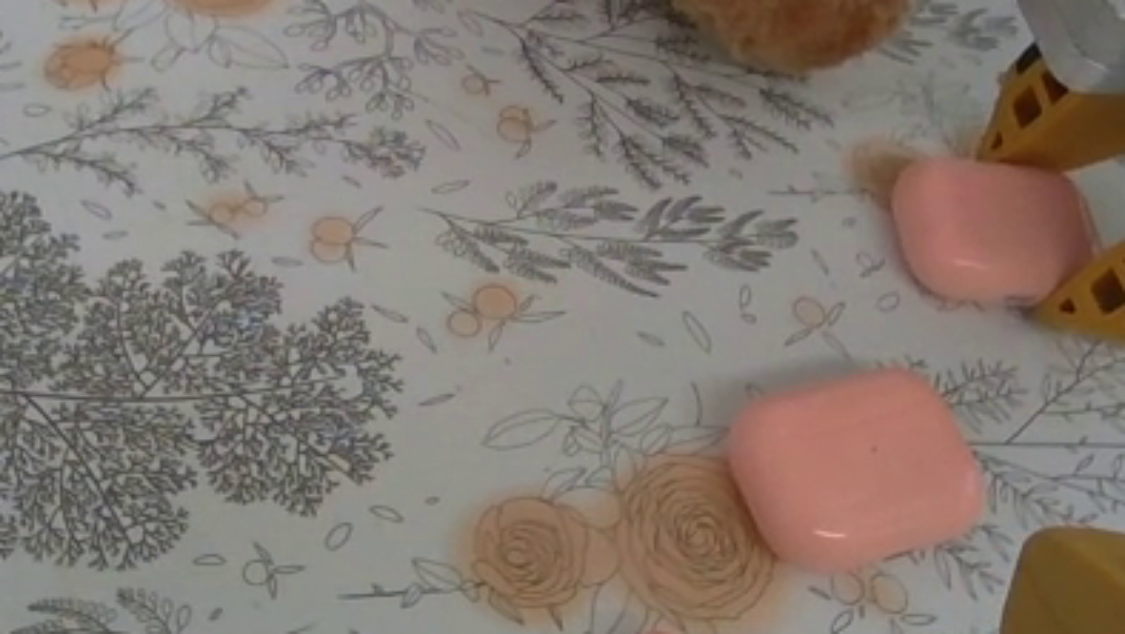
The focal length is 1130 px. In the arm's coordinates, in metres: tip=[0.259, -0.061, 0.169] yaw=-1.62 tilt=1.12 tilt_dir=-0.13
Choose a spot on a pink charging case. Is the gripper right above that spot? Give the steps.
Pink charging case: at (855, 466)
Spot straight below the gripper: below the image
Offset right in the image ~ 0.118 m
Offset up in the image ~ 0.080 m
Image right, in the arm's axes = (cos(yaw), sin(yaw)) = (cos(-1.62), sin(-1.62)) = (-0.049, -0.999)
Image up, in the arm's axes = (-sin(yaw), cos(yaw)) = (0.999, -0.049)
Move = offset right * image right + offset up * image up = 0.118 * (-0.049, -0.999) + 0.080 * (0.999, -0.049) = (0.074, -0.122) m
Goal = tip + move = (0.259, -0.061) + (0.074, -0.122) = (0.333, -0.183) m
Distance to move = sqrt(0.074**2 + (-0.122)**2) = 0.143 m
Lined up (within 0.02 m)? 0.143 >= 0.02, so no
